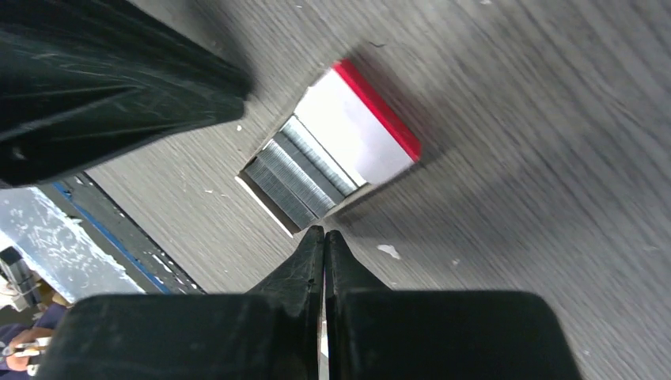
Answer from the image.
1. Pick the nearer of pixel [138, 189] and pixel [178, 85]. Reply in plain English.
That's pixel [178, 85].
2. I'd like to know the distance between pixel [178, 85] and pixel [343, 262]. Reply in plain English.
My estimate is 3.0 inches.
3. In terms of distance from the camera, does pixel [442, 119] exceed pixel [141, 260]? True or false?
False
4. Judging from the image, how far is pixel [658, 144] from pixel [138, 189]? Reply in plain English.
The distance is about 10.2 inches.
